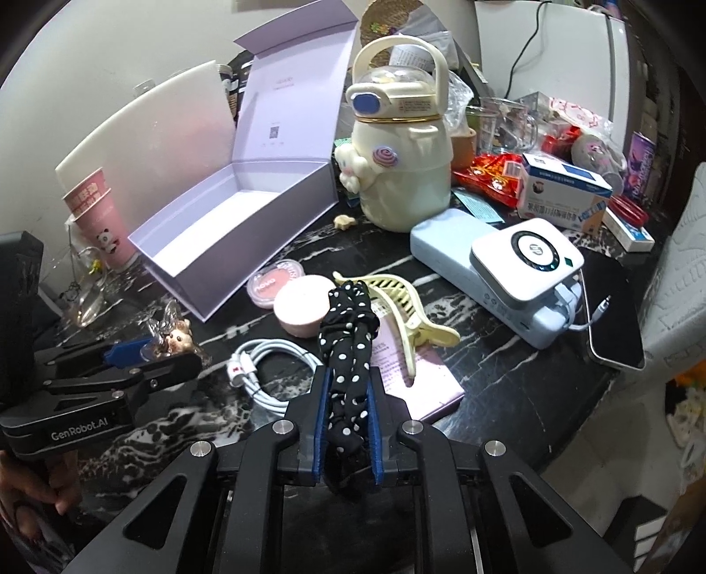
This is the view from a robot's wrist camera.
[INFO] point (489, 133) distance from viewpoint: 33.1 cm
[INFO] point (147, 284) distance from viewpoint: 30.3 cm
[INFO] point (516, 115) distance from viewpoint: 33.3 cm
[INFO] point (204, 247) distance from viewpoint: 32.6 cm
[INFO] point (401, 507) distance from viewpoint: 11.7 cm
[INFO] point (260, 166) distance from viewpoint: 37.0 cm
